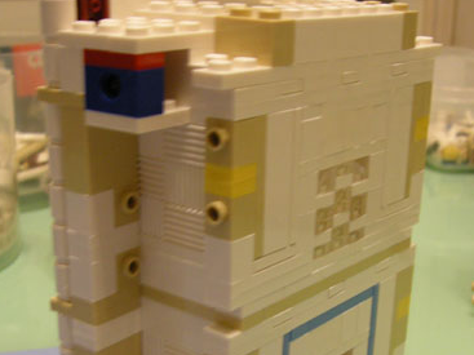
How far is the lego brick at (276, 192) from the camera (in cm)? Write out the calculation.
Opposite edges: (281, 111), (276, 251)
Actual size ≈ 3.2 cm
Size in the image = √((281 − 276)² + (251 − 111)²) = 140 px
Focal length ≈ 860 px
Depth = focal length × actual size ÷ size in the image = 860 × 3.2 ÷ 140 = 19.7 cm
